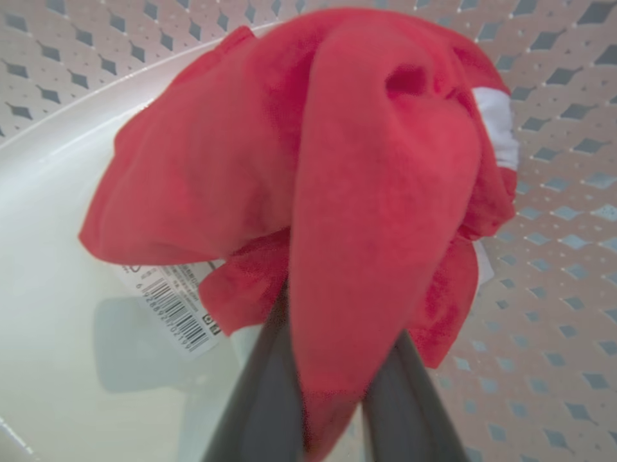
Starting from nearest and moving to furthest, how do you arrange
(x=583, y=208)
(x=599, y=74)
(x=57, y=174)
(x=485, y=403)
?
(x=599, y=74), (x=583, y=208), (x=485, y=403), (x=57, y=174)

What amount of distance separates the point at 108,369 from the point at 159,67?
0.458 feet

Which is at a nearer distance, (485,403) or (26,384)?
(485,403)

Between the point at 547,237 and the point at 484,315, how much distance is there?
2.03 inches

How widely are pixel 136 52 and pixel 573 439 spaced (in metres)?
0.213

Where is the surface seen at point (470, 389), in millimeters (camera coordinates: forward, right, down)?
(135, 73, 72)

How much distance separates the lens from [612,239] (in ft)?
0.311

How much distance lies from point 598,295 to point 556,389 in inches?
1.53

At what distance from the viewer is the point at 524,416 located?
0.368 feet

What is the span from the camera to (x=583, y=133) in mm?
89

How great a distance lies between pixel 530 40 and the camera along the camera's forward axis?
0.086 meters

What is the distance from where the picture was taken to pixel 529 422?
0.109m

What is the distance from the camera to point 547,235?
0.117 m

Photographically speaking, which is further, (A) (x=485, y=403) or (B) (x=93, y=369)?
(B) (x=93, y=369)

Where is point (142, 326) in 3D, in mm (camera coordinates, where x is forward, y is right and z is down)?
(155, -77, 44)

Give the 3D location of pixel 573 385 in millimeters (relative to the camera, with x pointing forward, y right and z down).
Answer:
(104, 97, 57)

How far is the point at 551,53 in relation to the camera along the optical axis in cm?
8.4

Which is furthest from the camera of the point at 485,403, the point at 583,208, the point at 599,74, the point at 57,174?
the point at 57,174

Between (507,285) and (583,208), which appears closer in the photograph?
(583,208)

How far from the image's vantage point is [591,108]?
8.3cm

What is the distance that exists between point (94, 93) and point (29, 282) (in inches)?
3.52

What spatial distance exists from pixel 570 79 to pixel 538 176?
37 mm

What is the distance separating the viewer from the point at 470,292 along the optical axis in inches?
5.62
